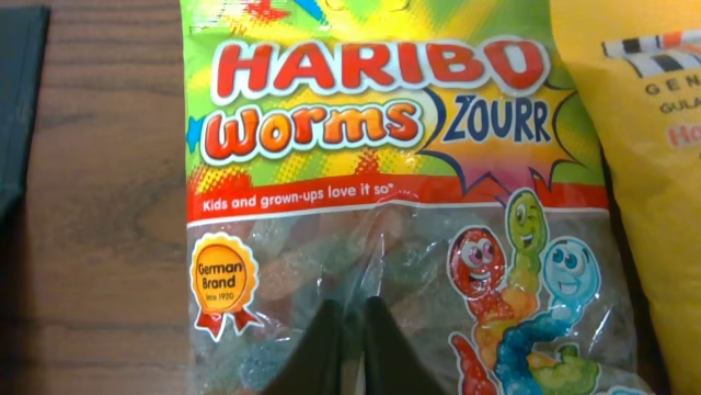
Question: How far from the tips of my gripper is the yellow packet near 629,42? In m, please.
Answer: 0.115 meters

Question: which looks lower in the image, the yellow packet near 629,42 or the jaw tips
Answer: the jaw tips

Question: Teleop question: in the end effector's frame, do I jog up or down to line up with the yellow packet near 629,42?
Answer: up

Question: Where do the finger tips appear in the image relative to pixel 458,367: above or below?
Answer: above

